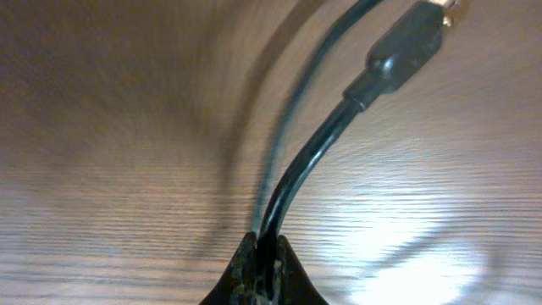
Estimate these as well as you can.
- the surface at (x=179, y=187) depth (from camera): 138 millimetres
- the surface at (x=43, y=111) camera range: 129 millimetres
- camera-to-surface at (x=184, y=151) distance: 134 millimetres
